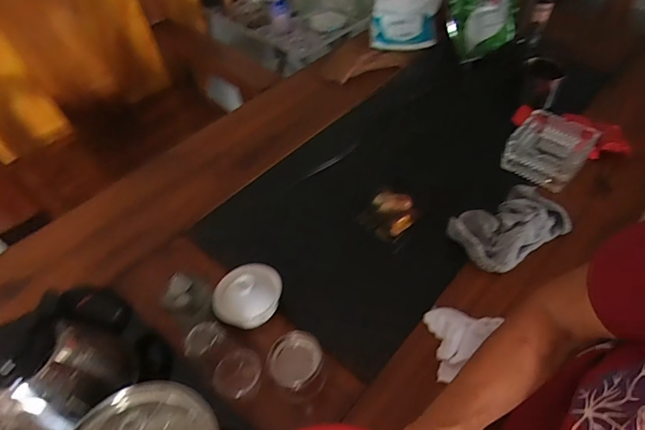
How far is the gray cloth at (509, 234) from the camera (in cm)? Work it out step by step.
Edges: (465, 252), (560, 204)
Physical size ≈ 16.9 cm
Size in the image = √((560 − 465)² + (252 − 204)²) = 106 px
Focal length ≈ 420 px
Distance = focal length × physical size / size in the image = 420 × 16.9 / 106 = 67.0 cm
